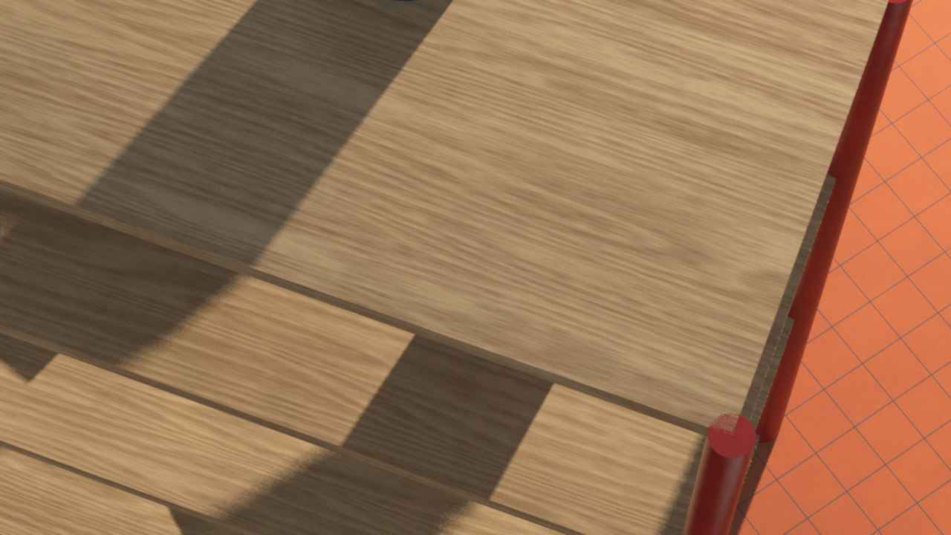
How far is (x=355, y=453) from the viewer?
1.453 meters

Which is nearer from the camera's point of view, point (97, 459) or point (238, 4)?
point (238, 4)

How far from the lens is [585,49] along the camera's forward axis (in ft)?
4.404

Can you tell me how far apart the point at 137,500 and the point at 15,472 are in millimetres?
82

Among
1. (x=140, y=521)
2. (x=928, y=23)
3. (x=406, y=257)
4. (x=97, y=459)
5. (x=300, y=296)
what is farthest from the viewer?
(x=928, y=23)

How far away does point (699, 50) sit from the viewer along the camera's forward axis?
4.406 ft

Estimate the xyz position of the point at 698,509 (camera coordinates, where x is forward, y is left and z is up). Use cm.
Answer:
(132.5, -10.4, -11.3)

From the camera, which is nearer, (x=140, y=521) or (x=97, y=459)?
(x=97, y=459)

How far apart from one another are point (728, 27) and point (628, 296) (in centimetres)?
15.0

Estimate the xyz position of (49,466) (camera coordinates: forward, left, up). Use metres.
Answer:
(1.840, 0.277, -0.129)

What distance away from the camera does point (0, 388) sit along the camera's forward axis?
1662mm

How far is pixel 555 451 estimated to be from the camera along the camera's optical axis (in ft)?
4.768

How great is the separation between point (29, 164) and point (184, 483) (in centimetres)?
37.4

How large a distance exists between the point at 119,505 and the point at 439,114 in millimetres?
592

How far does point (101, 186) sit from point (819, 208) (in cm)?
41.4

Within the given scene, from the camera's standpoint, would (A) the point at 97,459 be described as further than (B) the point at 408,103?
Yes

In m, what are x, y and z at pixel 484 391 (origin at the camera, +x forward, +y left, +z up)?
(1.467, -0.005, -0.064)

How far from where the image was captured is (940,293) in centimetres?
191.7

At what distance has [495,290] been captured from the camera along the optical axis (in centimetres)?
128.7

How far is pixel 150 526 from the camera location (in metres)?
1.824

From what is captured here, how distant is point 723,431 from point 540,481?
205 millimetres

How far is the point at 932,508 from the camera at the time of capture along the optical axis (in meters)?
1.851

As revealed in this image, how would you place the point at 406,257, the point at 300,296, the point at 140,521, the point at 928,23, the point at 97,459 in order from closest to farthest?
the point at 406,257, the point at 300,296, the point at 97,459, the point at 140,521, the point at 928,23
